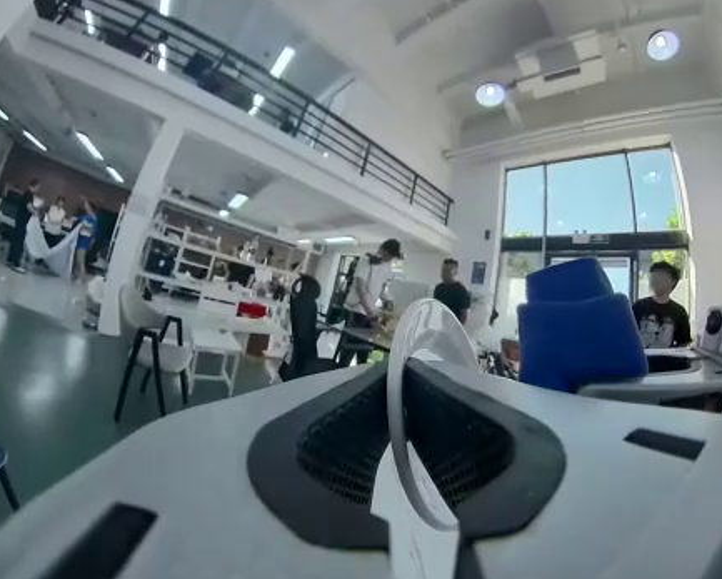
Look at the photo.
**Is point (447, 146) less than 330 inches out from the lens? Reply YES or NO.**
YES

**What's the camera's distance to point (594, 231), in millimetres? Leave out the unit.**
3139

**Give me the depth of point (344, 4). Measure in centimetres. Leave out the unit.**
256.2

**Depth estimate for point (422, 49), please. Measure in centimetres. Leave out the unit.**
330.4

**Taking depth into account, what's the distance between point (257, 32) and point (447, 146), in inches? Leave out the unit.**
186.3

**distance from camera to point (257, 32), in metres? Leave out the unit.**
3.173

